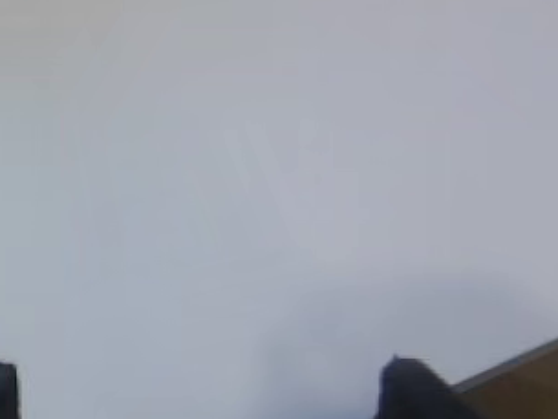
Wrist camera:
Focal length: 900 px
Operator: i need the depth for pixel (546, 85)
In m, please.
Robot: 0.463 meters
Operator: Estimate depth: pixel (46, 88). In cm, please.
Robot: 43.0 centimeters
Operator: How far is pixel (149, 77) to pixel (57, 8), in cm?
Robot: 6.8 centimeters
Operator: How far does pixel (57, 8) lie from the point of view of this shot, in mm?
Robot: 460 millimeters
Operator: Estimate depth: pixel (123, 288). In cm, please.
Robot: 37.5 centimeters
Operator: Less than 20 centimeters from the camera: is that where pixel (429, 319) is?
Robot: no
